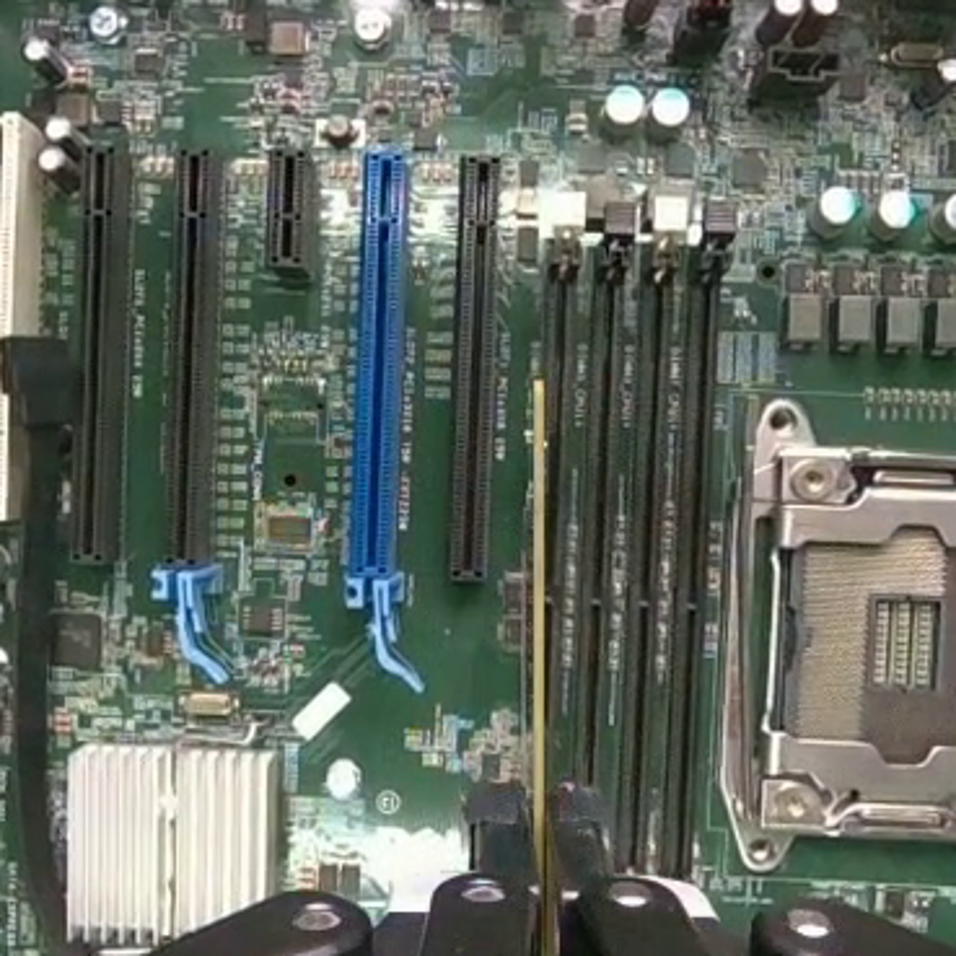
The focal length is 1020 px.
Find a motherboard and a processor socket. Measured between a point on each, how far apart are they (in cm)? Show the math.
Motherboard: at (581, 405), depth: about 22.3 cm
Processor socket: at (908, 586), depth: about 22.1 cm
Gap across the image: about 8.1 cm
Depth gap = 22.3 - 22.1 = 0.2 cm
Straight-line distance = sqrt(gap across the image^2 + depth gap^2) = sqrt(8.1^2 + 0.2^2) = 8.1 cm
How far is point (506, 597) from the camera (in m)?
0.227
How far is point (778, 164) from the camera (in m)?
0.223
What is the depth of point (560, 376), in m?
0.224
